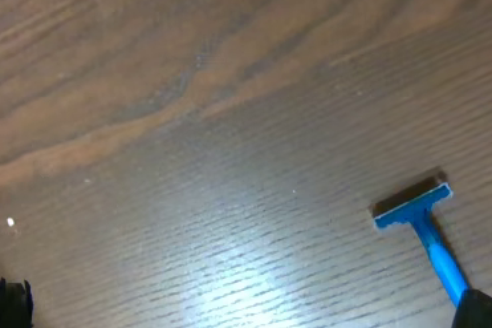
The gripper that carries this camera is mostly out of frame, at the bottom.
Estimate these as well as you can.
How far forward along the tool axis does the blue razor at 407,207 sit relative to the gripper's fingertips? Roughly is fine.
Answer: 13cm
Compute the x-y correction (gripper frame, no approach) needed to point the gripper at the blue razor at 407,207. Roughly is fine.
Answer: right: 9cm, then down: 4cm
